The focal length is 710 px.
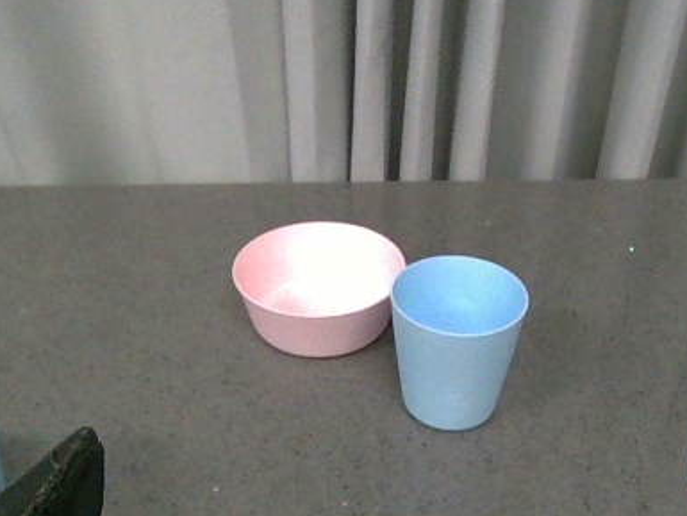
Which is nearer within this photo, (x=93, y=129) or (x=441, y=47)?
(x=441, y=47)

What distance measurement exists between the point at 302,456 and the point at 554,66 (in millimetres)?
449

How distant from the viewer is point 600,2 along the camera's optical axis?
0.651m

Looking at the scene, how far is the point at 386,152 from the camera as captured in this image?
0.711m

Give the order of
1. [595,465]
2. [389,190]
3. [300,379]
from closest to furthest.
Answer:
[595,465] → [300,379] → [389,190]

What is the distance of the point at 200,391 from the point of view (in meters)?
0.452

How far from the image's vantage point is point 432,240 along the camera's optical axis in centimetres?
61.9

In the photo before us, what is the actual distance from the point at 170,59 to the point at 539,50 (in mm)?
342

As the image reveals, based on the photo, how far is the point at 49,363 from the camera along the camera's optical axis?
0.479m

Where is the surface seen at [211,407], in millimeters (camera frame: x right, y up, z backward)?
(-83, -94, -441)

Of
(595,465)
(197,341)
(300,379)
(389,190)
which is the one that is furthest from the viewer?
(389,190)

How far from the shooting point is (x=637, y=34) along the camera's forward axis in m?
0.654

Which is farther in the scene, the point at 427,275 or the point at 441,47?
the point at 441,47

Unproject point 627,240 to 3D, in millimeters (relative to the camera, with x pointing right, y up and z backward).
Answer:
(246, 15, -618)

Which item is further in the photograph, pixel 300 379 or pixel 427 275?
pixel 300 379

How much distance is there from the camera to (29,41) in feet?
2.161

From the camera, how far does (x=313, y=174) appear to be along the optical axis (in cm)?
71.4

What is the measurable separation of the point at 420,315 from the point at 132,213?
0.346 meters

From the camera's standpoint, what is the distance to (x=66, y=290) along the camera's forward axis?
0.556 meters

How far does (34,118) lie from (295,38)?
274 mm

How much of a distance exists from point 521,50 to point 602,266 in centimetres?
22.1

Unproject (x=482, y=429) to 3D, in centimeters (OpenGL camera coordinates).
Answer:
(8.3, -10.3, -42.4)

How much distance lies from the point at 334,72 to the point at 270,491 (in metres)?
0.408
